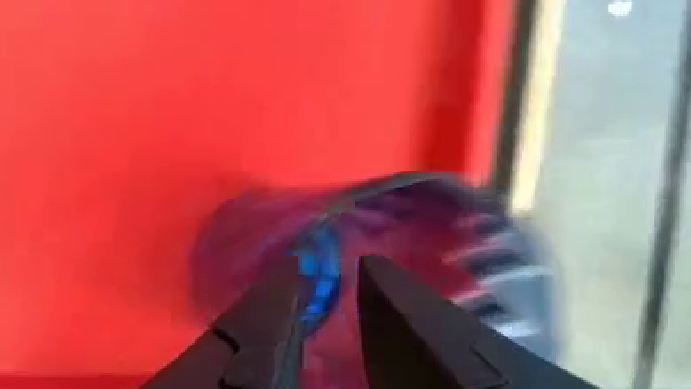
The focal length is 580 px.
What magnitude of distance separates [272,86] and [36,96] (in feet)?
0.306

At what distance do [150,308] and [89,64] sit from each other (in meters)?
0.098

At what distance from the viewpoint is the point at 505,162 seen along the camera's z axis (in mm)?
290

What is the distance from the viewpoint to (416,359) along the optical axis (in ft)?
0.248

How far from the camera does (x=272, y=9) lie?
23.9cm

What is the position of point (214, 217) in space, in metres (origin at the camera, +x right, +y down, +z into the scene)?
(-0.055, 0.009, 0.234)

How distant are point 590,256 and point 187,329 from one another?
0.224m

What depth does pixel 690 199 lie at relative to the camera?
0.367 m

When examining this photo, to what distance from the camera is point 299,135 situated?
0.248 m

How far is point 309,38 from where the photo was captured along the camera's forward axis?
0.248 meters

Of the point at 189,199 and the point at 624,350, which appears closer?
the point at 189,199

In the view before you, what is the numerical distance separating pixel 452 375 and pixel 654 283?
0.338 meters

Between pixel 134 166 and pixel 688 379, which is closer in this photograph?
pixel 134 166

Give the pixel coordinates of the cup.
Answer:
[393, 230]

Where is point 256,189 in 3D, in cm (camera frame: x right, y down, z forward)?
(-3.8, -0.2, 24.1)

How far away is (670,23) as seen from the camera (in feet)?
1.147

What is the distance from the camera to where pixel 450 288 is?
16.6cm

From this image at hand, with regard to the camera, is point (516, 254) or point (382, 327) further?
point (516, 254)
